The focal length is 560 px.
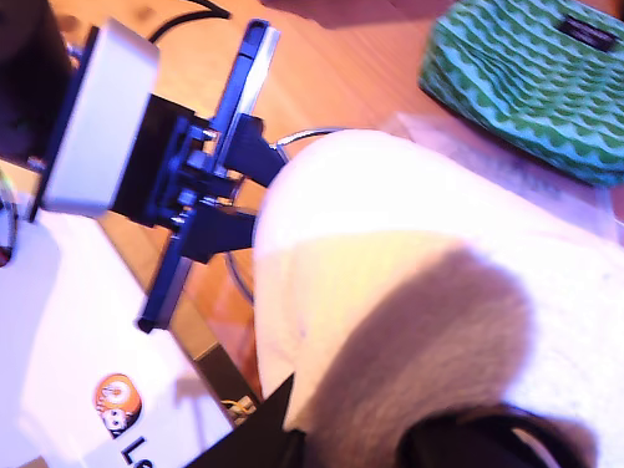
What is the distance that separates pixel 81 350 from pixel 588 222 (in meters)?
0.433

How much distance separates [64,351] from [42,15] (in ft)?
1.105

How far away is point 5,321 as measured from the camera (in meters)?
0.504

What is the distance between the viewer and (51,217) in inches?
21.18

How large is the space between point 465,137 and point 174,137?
30.3 centimetres

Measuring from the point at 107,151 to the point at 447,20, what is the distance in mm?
379

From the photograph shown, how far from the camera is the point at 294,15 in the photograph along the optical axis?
0.577m

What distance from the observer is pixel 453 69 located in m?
0.467

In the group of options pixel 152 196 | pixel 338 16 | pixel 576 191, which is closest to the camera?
pixel 152 196

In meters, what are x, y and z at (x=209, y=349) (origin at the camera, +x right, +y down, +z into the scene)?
(-0.085, 0.097, 0.475)

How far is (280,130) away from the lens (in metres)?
0.535

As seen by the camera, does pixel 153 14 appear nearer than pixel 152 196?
No

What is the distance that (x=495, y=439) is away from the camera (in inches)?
3.44

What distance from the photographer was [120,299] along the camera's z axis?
497 mm

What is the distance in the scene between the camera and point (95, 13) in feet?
2.033

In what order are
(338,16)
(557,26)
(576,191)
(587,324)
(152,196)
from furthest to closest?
(338,16), (557,26), (576,191), (152,196), (587,324)

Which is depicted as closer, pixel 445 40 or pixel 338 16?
pixel 445 40

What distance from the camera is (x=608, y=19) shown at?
49.8 cm

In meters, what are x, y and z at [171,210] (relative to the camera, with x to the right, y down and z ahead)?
(-0.069, -0.011, 0.281)

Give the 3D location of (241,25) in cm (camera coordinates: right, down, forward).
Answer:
(-7.1, -21.0, 58.3)

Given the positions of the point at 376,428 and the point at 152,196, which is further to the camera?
the point at 152,196

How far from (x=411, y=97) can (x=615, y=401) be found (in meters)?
0.460

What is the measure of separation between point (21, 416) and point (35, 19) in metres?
0.362
